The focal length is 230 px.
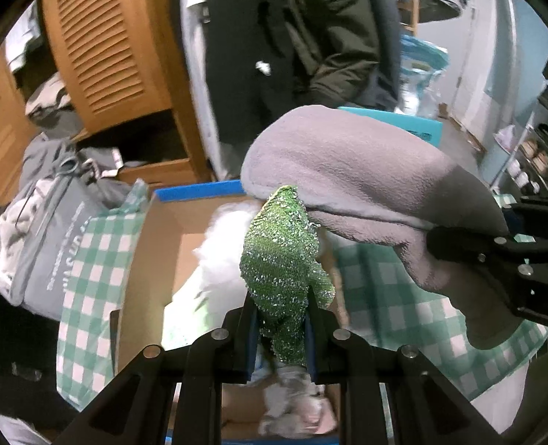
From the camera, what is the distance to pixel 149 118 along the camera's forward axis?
0.799 metres

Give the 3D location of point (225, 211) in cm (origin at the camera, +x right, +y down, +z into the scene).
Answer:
(-5.6, -1.3, 25.7)

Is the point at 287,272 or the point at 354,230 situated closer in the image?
the point at 287,272

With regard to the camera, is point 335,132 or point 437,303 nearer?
point 335,132

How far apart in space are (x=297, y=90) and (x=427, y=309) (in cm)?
59.9

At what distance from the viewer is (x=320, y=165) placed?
0.388 ft

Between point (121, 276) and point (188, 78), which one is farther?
point (188, 78)

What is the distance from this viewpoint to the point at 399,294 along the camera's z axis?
0.283m

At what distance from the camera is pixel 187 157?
0.774 metres

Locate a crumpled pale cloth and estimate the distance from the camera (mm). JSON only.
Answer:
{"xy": [298, 405], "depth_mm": 166}

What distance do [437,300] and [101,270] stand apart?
60.8cm

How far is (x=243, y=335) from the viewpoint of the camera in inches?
3.05

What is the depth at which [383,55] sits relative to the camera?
386mm

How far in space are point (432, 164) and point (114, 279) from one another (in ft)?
1.544

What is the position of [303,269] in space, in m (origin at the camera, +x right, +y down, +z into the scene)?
(0.013, 0.020, 0.096)

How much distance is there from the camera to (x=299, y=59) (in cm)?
46.0

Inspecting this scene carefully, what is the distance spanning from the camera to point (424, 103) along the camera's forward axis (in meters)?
0.478

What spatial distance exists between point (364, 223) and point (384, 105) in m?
0.537
